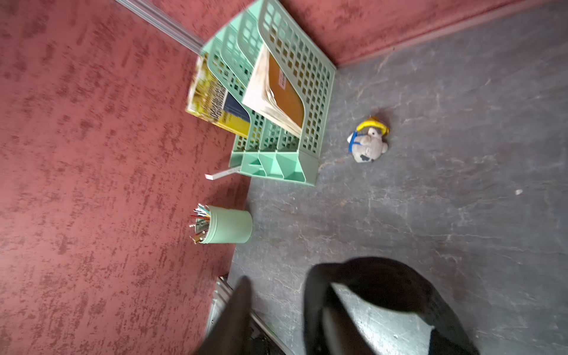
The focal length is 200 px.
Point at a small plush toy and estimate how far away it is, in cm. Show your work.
Pixel: (367, 145)
Opposite edges: (358, 125), (380, 155)
Apparent size = √((380 − 358)² + (155 − 125)²) = 37 px
Actual size ≈ 7.4 cm
Distance from the camera = focal length × actual size ÷ apparent size = 200 × 7.4 ÷ 37 = 40.0 cm
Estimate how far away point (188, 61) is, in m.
0.639
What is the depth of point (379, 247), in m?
0.396
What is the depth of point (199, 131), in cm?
68.0
